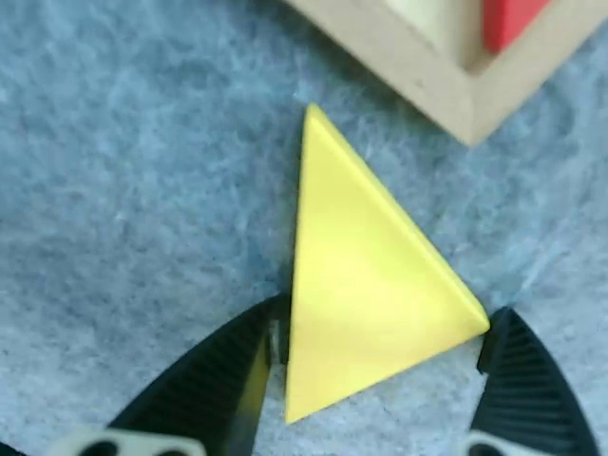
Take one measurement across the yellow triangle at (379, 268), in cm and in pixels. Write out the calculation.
True span ~ 3.8 cm
Endpoints: (295, 263), (455, 274)
Span in the image = sqrt((455 - 295)**2 + (274 - 263)**2) = 160 px
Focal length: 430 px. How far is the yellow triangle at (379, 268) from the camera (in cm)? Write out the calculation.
Depth = focal length * true span / span in the image = 430 * 3.8 / 160 = 10.2 cm
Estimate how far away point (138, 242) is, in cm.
10.7
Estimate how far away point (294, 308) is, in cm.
10.3
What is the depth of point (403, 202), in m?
0.096
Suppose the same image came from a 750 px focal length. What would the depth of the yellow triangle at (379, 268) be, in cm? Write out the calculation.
Depth = focal length * true span / span in the image = 750 * 3.8 / 160 = 17.8 cm
